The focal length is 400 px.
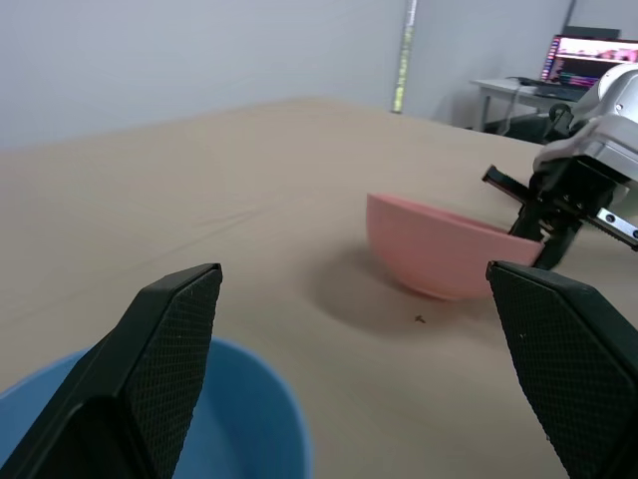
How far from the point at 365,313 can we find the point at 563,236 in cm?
14.8

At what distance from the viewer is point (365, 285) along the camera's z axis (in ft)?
1.042

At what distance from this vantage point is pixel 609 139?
240mm

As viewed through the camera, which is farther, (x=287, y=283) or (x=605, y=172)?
(x=287, y=283)

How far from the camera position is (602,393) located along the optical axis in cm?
6.2

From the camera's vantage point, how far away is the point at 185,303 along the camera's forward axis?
0.259 ft

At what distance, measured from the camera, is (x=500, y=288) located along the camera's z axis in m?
0.097

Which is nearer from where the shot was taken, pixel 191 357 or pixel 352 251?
pixel 191 357

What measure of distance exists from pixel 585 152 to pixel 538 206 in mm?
47

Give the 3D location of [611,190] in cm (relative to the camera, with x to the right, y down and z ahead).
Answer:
(18.6, -3.3, 24.8)

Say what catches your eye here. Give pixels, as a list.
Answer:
- pink bowl (439, 249)
- monitor (594, 50)

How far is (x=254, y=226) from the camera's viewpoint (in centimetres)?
40.3

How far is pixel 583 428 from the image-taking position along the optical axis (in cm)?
6.6

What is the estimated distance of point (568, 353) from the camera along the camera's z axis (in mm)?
70

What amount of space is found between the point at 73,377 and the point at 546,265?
29.0 cm

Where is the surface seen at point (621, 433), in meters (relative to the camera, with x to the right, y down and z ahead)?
(0.047, 0.030, 0.061)

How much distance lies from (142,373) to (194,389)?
0.076ft

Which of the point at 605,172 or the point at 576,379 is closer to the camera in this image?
the point at 576,379
